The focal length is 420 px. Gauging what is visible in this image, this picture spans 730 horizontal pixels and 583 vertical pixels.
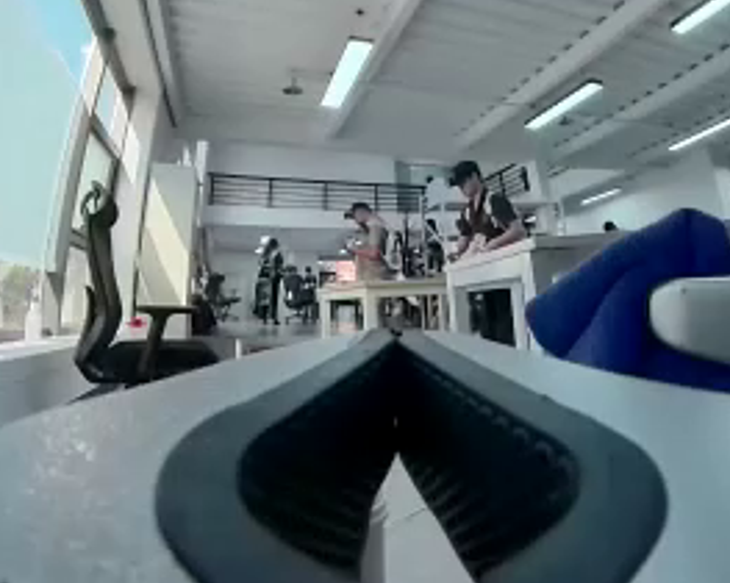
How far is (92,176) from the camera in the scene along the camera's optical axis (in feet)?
9.463

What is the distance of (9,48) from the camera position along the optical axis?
1.444m

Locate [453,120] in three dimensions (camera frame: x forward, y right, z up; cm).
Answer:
(493.1, 113.9, 210.5)

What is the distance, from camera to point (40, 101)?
1900 millimetres

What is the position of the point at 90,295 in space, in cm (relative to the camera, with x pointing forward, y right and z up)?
(169.9, -115.9, -8.8)

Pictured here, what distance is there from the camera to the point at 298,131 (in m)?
4.718

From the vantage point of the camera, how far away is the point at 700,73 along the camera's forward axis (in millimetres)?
3422

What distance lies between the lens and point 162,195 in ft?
11.251

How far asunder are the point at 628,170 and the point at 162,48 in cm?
539.6

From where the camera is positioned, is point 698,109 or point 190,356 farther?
point 698,109

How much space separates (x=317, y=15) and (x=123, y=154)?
2120 millimetres

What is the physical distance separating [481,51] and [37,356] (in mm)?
3973

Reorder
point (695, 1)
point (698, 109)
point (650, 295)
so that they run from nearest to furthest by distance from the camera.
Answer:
1. point (650, 295)
2. point (695, 1)
3. point (698, 109)

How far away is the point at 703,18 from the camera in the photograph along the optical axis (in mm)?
2193

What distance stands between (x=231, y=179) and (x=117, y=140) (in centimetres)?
166.2

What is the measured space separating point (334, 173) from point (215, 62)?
2098 mm

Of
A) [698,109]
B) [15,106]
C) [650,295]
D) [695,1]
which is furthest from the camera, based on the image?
[698,109]

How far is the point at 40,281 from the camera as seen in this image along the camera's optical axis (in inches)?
90.59

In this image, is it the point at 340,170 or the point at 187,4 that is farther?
the point at 340,170

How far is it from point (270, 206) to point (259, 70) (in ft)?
5.520

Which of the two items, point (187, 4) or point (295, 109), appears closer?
point (187, 4)

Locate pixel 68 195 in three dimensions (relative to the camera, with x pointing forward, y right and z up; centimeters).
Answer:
(242.0, -193.6, 48.0)

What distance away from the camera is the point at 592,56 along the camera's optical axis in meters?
3.149
